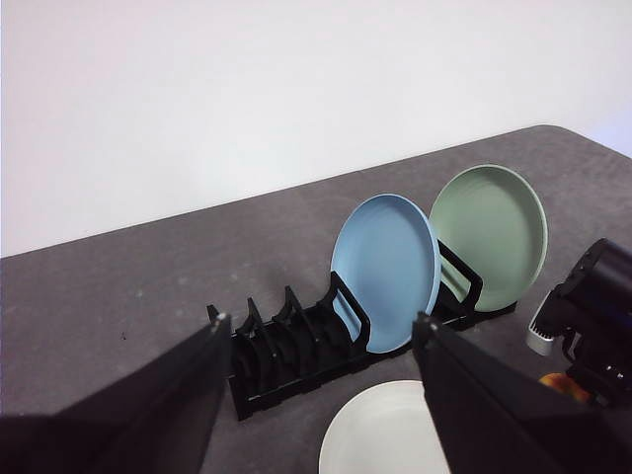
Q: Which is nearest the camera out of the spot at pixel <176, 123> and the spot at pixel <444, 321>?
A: The spot at pixel <444, 321>
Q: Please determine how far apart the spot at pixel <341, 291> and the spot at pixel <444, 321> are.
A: Roughly 14.7 cm
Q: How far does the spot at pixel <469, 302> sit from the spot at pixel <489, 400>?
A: Roughly 54.6 cm
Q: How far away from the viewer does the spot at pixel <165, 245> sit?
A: Roughly 79.3 cm
